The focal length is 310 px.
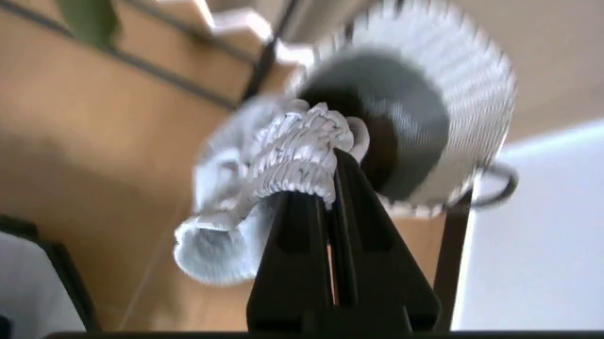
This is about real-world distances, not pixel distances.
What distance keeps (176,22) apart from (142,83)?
0.194m

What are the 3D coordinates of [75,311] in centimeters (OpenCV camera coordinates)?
(-33.6, 20.8, 45.5)

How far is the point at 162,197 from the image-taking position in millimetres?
756

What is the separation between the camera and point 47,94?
2.276 ft

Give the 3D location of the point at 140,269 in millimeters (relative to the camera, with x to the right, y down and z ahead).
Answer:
(-378, 231, 721)

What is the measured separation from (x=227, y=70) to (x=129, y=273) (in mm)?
568

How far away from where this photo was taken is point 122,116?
2.434 feet

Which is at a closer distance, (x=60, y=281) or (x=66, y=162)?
(x=60, y=281)

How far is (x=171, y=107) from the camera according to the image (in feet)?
2.571

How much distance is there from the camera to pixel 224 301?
0.784m

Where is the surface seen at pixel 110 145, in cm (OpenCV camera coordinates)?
(-45.1, -6.2, 72.7)

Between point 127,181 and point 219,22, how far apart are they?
49.1 centimetres

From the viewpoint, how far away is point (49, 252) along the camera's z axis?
0.462 meters

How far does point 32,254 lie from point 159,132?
390mm

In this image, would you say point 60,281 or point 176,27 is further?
point 176,27

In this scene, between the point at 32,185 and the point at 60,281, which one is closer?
the point at 60,281

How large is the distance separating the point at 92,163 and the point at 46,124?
4.93 inches

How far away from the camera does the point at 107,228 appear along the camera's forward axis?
0.707 meters

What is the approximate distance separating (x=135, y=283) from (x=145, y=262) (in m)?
0.052

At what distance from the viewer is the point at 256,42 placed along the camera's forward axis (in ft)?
2.911

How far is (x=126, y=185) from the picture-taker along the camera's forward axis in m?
0.731
